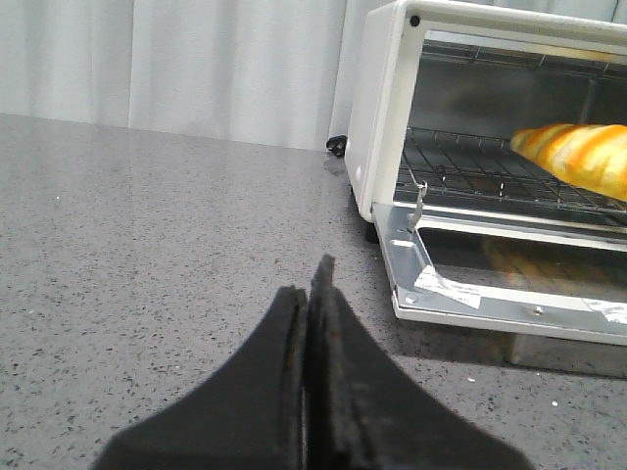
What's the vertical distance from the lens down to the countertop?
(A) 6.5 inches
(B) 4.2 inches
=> A
